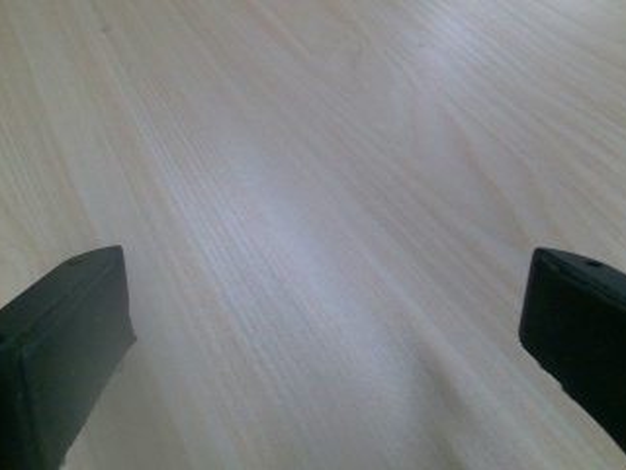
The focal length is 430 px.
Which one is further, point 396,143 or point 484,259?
point 396,143

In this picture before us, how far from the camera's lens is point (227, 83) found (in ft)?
0.644

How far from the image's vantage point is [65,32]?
213mm

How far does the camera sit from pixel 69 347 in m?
0.069

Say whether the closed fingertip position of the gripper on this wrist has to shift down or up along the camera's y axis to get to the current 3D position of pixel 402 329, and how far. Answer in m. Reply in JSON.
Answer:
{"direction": "down", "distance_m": 0.025}

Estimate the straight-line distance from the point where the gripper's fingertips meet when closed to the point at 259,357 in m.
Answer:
0.044

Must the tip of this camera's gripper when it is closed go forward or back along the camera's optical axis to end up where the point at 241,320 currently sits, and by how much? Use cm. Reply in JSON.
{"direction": "forward", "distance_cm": 2.8}

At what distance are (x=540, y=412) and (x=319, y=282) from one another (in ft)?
0.251

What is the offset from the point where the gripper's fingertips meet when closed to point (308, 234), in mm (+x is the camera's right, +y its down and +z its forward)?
(-3, -7, 45)

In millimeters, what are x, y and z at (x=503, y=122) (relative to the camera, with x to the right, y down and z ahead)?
(81, -48, 187)

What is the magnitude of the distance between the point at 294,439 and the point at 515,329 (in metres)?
0.079

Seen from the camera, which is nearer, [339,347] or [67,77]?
[339,347]

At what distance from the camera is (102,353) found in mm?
82

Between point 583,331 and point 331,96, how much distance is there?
144mm

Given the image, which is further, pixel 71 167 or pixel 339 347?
pixel 71 167

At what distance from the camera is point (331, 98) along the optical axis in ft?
0.632

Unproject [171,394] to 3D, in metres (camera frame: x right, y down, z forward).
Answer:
(-0.044, 0.049, 0.128)

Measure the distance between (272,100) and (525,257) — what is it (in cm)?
12.1

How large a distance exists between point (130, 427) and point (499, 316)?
4.80 inches

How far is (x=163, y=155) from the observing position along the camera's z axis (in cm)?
17.4

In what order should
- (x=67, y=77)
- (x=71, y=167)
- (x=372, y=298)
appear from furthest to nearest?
(x=67, y=77) > (x=71, y=167) > (x=372, y=298)

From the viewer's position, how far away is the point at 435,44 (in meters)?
0.213

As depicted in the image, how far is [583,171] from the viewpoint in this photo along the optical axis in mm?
175

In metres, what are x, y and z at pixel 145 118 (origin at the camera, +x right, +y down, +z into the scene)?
(-0.074, -0.052, 0.184)

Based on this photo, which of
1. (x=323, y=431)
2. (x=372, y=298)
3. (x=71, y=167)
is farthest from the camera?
(x=71, y=167)

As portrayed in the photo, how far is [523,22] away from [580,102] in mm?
58

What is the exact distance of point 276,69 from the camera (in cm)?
20.1
